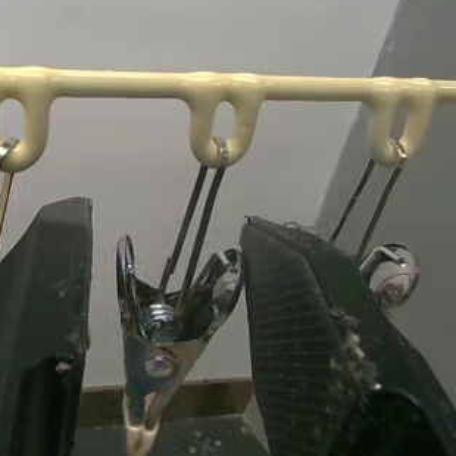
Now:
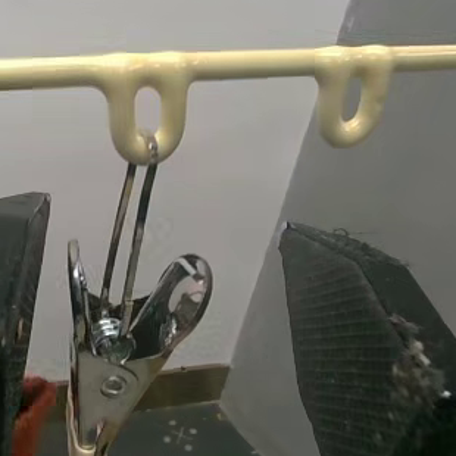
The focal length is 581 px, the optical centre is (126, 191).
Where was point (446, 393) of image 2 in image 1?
on the gripper
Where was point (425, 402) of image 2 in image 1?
on the gripper
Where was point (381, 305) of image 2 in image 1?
on the gripper
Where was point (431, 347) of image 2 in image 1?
on the gripper
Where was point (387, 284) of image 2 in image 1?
on the gripper
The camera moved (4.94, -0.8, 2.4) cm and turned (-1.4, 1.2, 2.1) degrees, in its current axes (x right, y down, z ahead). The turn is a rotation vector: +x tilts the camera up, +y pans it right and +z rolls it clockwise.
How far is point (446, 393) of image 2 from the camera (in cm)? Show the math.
Same point in image 1: it moves with the camera, so can't triangulate
Estimated depth ≈ 6.2 cm
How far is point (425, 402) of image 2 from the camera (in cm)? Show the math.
Same point in image 1: it moves with the camera, so can't triangulate
Estimated depth ≈ 6.3 cm
